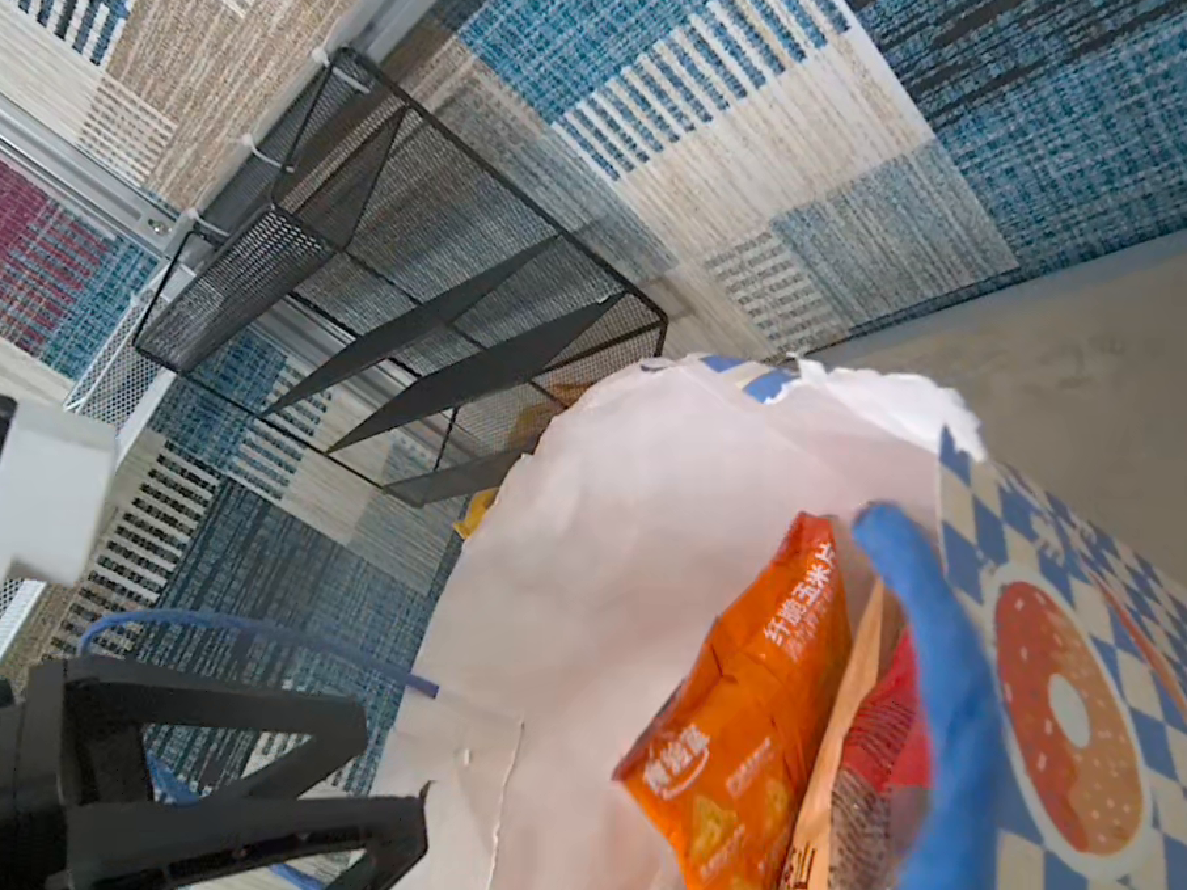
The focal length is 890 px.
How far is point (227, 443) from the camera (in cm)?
89.6
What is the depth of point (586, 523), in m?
0.34
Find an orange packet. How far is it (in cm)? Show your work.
Pixel: (715, 767)
Opposite edges: (657, 715), (810, 762)
Span in pixels = sqrt((810 - 657)^2 + (762 - 715)^2) = 160 px
Actual span: about 5.3 cm
Distance from the camera = focal length * actual span / span in pixels = 890 * 5.3 / 160 = 29.5 cm
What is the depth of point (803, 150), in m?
0.58
